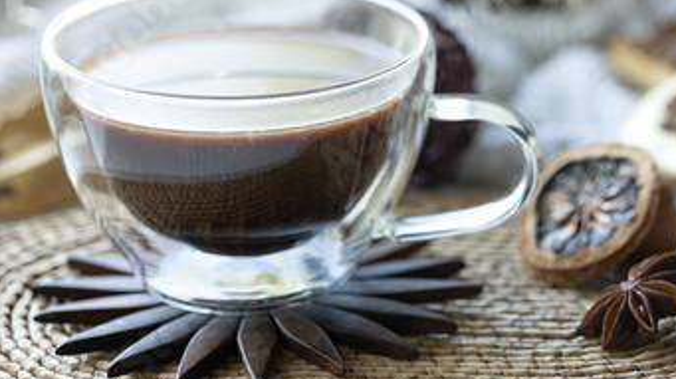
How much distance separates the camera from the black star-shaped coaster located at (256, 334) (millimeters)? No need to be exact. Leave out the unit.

386

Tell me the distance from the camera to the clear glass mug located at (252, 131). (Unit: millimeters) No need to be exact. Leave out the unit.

369

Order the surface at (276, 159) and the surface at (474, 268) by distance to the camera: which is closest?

surface at (276, 159)

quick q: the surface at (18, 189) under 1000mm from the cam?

yes

